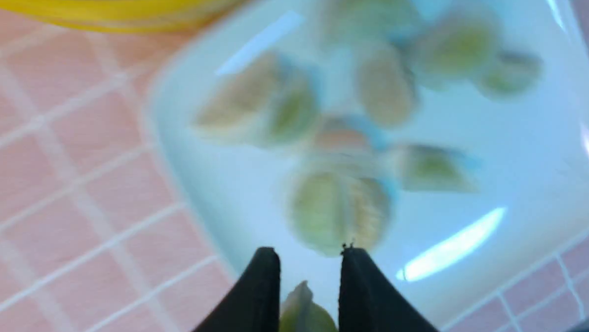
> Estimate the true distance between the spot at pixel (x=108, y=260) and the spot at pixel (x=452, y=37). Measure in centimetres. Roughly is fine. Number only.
22
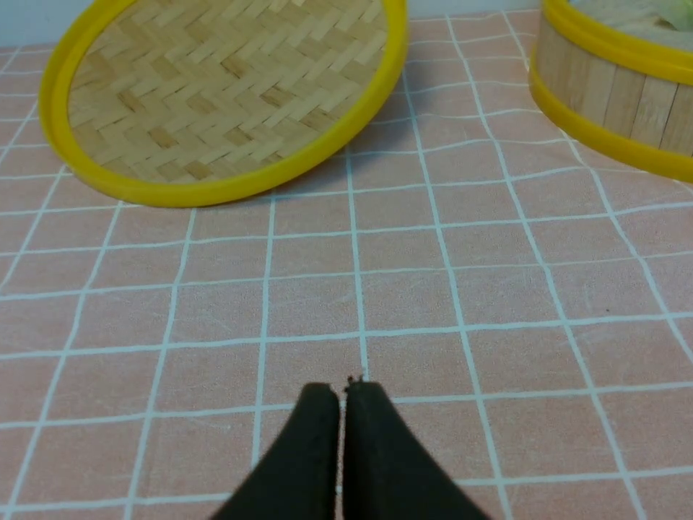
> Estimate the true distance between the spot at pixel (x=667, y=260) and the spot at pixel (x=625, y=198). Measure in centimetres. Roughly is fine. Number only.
5
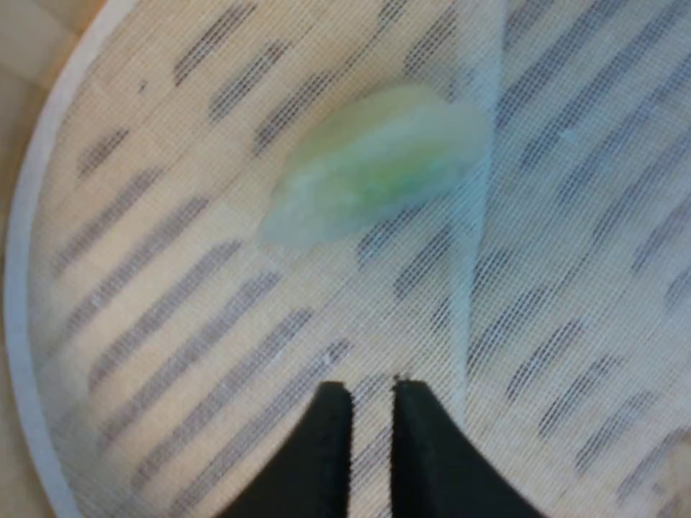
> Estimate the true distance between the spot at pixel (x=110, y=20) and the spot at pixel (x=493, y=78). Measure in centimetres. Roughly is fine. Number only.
10
